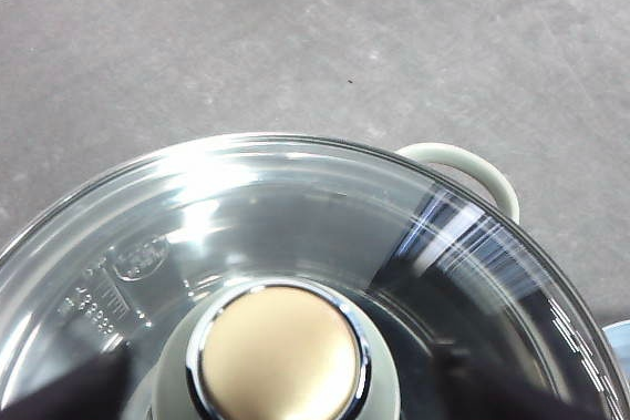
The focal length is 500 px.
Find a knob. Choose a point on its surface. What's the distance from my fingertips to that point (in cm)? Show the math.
Where the fingertips would meet: at (283, 353), depth ~ 13.3 cm
Knob: at (279, 375), depth ~ 12.4 cm
Forward = object depth - fingertip depth = 12.4 - 13.3 = -0.9 cm
Right of the fingertips ~ -0.1 cm
Down from the fingertips ~ 0.3 cm
Straight-line distance = sqrt(forward**2 + right**2 + down**2) = sqrt((-0.9)**2 + (-0.1)**2 + 0.3**2) = 1.0 cm
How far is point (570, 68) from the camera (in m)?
0.455
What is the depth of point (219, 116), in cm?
41.7
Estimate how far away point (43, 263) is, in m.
0.197
